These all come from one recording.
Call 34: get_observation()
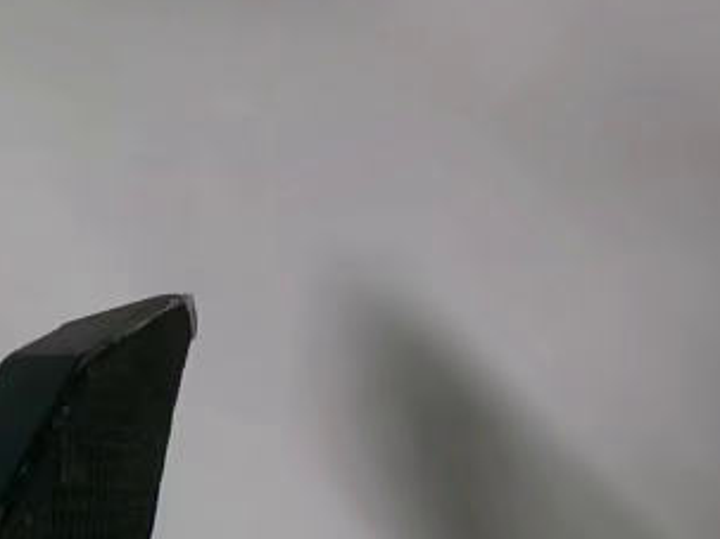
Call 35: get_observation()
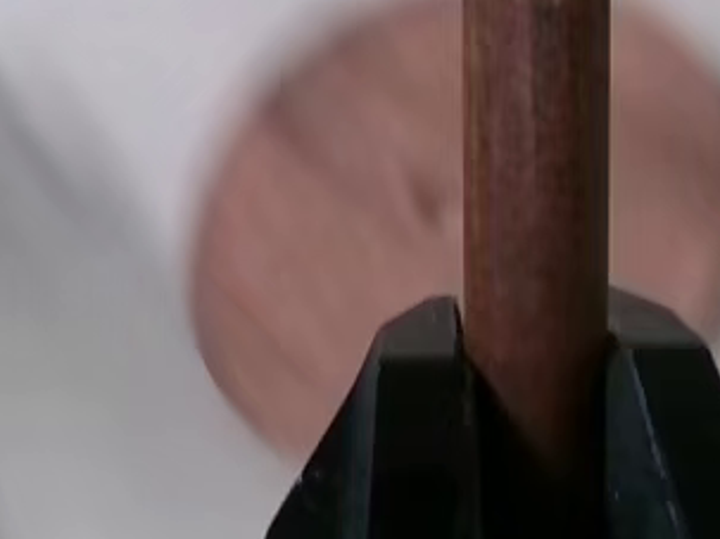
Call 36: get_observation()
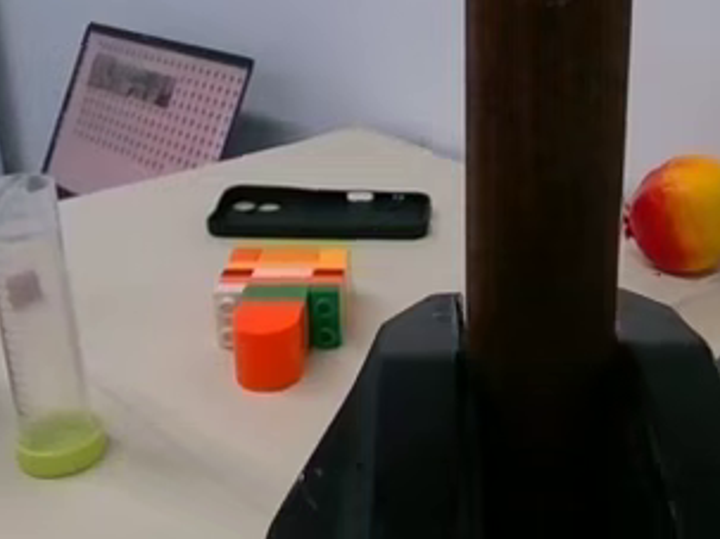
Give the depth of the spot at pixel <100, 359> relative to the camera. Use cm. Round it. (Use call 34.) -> 8
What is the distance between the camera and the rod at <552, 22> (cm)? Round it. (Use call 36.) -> 7
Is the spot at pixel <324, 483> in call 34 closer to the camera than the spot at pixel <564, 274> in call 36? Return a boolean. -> false
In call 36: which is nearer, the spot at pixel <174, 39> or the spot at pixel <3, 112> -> spot at pixel <174, 39>
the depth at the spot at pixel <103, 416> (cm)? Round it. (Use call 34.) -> 8
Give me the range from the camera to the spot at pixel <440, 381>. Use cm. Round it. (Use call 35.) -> 7
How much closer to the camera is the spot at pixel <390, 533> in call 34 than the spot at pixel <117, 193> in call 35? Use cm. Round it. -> 14
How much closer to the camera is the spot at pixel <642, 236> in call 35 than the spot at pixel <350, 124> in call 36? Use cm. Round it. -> 68
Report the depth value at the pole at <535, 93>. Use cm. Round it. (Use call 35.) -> 8
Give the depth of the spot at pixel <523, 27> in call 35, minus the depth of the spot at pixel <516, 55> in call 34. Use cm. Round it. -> -6
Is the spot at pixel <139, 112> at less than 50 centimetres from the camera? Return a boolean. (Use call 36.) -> false
